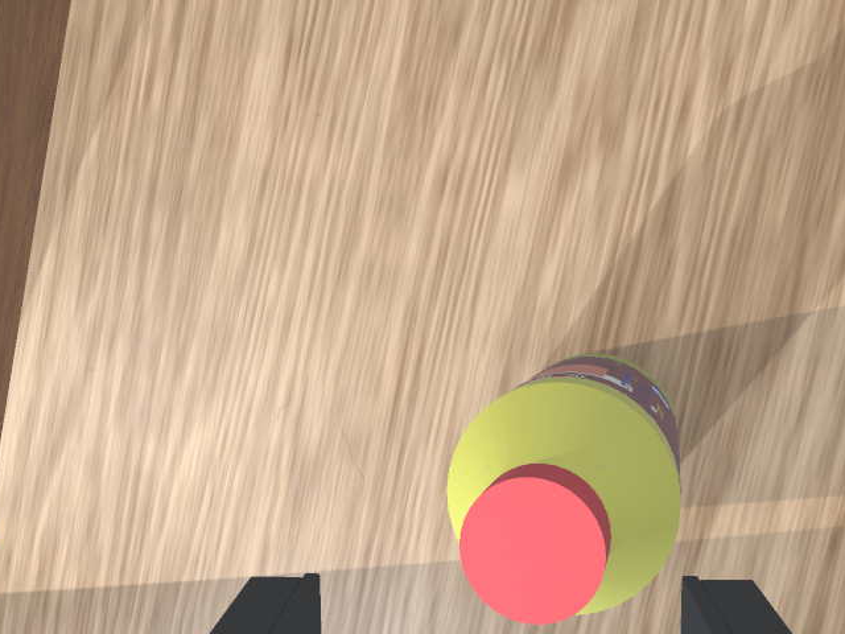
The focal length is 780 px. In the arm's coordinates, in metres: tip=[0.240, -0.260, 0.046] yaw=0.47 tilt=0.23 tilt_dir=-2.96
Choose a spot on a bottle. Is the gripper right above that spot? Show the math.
Bottle: pixel (568, 490)
Where the gripper would land: (544, 533)
Gap right in the image ≈ 0.005 m
Gap up in the image ≈ 0.009 m
Image right, in the arm's axes = (cos(yaw), sin(yaw)) = (cos(0.47), sin(0.47)) = (0.892, 0.453)
Image up, in the arm's axes = (-sin(yaw), cos(yaw)) = (-0.453, 0.892)
Move = gap right × image right + gap up × image up = 0.005 × (0.892, 0.453) + 0.009 × (-0.453, 0.892) = (0.000, 0.010) m
Goal = tip + move = (0.240, -0.260) + (0.000, 0.010) = (0.240, -0.250) m
Length of the move = √(0.000² + 0.010²) = 0.010 m
Lined up (within 0.02 m)? 0.010 < 0.02, so yes
